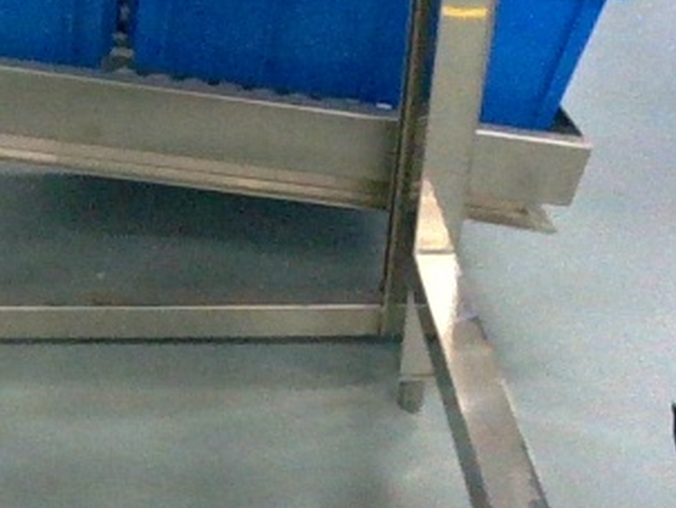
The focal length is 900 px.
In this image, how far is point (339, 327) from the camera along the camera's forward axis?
38.29 inches

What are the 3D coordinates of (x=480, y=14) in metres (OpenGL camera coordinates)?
(0.110, 0.189, -0.709)

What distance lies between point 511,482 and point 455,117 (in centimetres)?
30.1

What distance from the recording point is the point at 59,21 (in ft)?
2.73

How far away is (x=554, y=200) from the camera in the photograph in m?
0.94

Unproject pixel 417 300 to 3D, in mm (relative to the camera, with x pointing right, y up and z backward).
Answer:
(66, -40, -788)

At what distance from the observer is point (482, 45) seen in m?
0.72

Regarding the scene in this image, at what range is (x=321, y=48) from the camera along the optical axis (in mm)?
892

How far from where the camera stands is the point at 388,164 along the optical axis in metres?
0.91

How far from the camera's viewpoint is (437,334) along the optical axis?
73.4 cm

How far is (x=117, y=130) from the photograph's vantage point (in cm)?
85.6

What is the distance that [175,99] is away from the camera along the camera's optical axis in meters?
0.84

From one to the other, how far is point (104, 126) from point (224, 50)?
143mm

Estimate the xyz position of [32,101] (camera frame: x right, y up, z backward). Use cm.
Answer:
(-29.4, 14.6, -82.6)
